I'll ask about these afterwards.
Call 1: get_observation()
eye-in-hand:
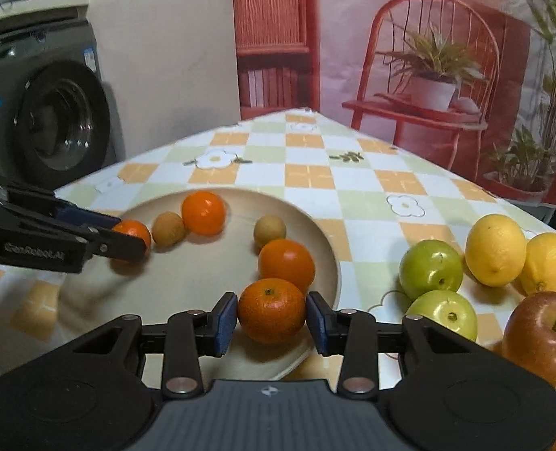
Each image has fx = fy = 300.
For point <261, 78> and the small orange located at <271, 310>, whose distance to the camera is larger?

point <261, 78>

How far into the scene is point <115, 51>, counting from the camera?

about 93 centimeters

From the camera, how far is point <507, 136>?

about 73 centimeters

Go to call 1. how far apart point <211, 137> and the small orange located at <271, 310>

about 37 centimeters

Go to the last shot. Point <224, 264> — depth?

about 23 centimeters

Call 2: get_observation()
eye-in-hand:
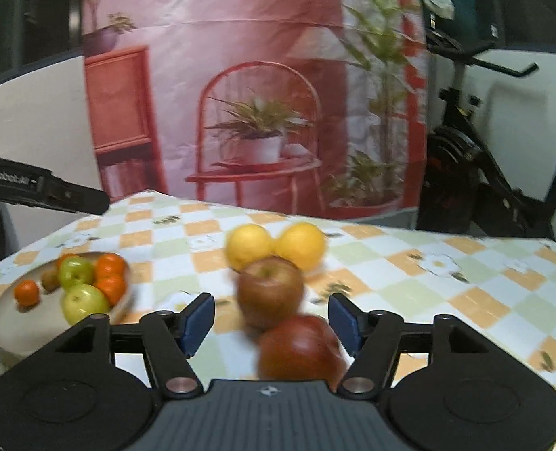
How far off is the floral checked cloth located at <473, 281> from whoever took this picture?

about 29 centimeters

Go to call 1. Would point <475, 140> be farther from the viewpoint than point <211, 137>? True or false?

true

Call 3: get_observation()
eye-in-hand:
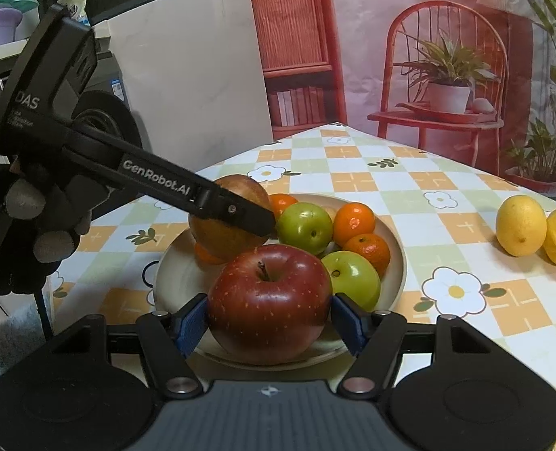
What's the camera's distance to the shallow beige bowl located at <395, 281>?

about 19 centimeters

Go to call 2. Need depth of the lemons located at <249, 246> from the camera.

about 32 centimeters

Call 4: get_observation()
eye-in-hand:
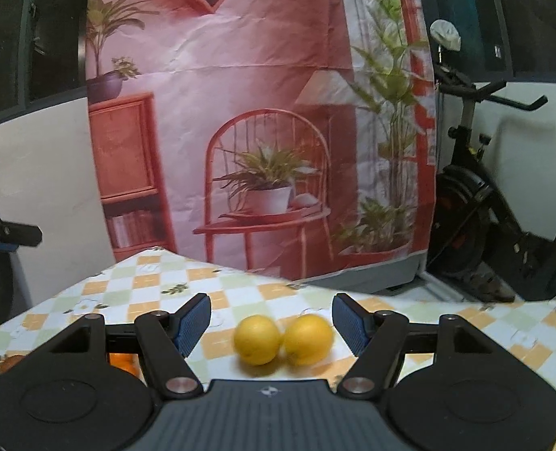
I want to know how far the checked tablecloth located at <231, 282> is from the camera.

about 52 centimeters

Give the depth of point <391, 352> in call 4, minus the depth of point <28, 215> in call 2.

-93 centimeters

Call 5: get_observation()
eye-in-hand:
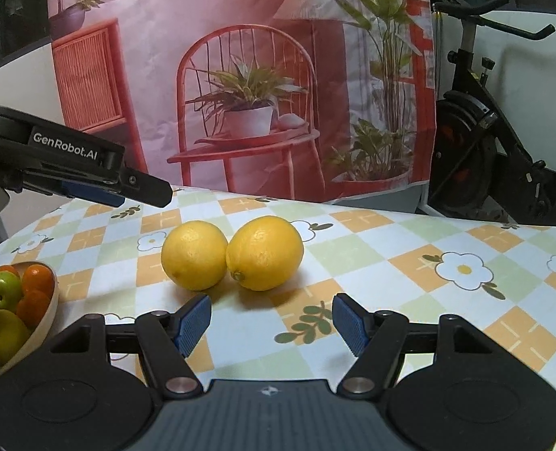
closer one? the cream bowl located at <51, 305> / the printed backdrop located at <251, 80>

the cream bowl

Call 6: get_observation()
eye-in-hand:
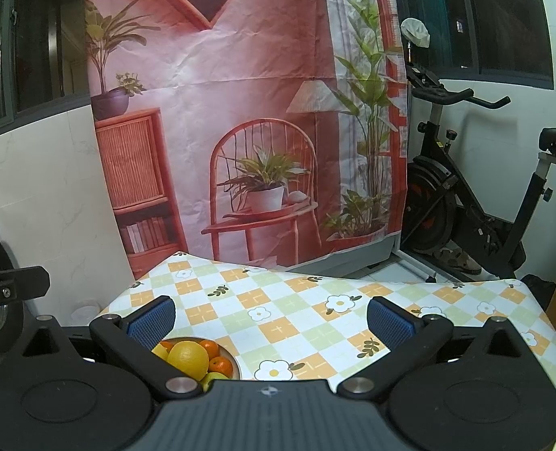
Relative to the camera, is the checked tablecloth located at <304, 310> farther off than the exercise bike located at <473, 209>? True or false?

false

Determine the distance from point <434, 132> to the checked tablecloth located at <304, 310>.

about 113 centimeters

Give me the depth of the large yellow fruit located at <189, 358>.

about 34 centimeters

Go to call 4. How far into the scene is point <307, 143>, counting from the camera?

about 94 centimeters

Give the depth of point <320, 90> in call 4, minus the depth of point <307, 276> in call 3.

78 centimeters

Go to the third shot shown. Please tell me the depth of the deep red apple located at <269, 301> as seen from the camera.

about 11 centimeters

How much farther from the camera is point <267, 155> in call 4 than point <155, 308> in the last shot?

81 centimeters

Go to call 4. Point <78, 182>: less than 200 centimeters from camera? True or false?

true

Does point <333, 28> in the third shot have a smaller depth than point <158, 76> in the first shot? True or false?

true

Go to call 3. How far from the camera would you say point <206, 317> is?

about 12 centimeters

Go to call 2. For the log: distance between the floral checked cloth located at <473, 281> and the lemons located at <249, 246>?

about 26 centimeters

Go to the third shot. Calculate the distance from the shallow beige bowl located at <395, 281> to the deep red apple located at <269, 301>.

about 12 centimeters

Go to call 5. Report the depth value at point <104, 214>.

about 41 centimeters

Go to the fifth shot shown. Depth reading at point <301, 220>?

about 34 centimeters

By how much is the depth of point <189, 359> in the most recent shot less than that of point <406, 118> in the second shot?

74 centimeters

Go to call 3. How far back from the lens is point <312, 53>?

about 69 centimeters

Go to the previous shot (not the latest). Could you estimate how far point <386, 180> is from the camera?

about 107 centimeters

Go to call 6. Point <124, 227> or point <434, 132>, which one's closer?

point <124, 227>

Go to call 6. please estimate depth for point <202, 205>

about 99 centimeters

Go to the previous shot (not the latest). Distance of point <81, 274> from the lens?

about 28 centimeters

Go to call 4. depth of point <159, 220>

about 86 centimeters

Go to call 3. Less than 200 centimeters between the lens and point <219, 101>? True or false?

true

